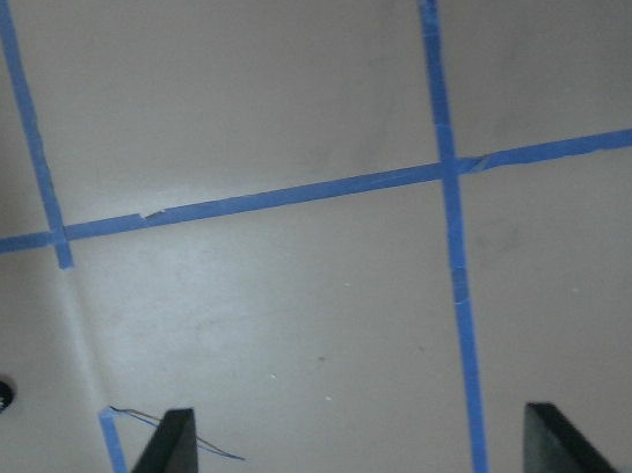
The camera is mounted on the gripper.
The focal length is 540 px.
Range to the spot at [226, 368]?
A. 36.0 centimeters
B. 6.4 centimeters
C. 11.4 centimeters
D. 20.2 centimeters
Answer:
A
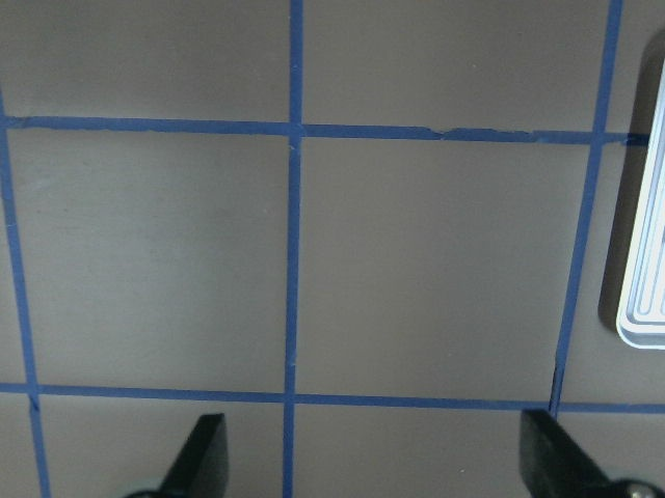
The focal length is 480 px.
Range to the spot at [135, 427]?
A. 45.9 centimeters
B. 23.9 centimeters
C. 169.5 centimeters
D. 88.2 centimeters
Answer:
A
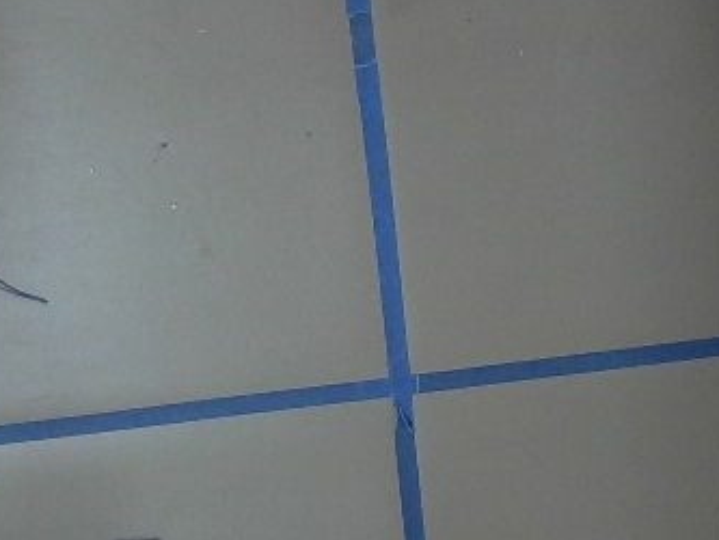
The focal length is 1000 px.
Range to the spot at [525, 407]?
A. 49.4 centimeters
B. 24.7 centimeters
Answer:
A
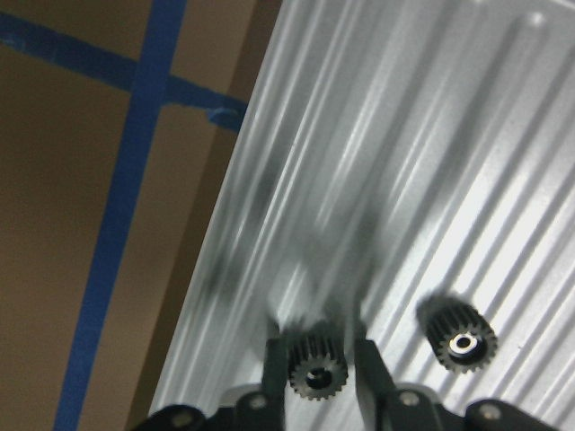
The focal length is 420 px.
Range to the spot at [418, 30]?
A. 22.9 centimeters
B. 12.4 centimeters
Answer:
B
